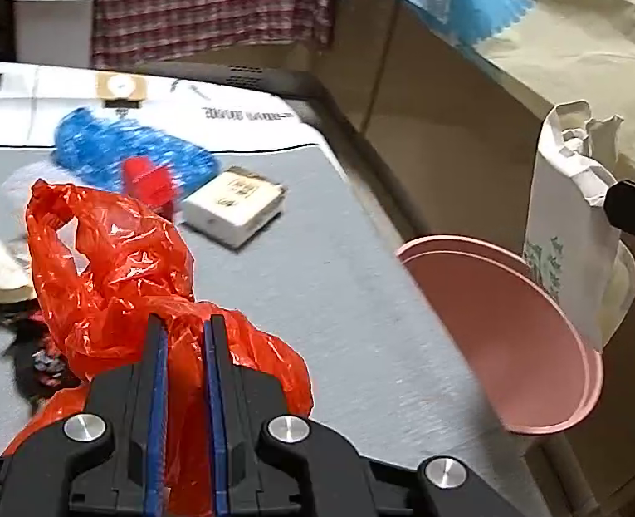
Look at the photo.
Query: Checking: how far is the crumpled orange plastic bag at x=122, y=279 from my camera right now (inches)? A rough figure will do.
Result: 6
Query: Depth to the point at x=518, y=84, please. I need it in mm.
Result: 584
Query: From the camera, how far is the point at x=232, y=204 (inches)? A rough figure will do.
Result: 15
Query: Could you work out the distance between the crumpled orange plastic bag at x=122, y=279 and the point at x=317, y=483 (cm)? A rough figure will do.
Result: 11
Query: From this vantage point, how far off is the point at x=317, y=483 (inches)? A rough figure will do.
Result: 3
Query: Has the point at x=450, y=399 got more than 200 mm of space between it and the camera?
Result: yes
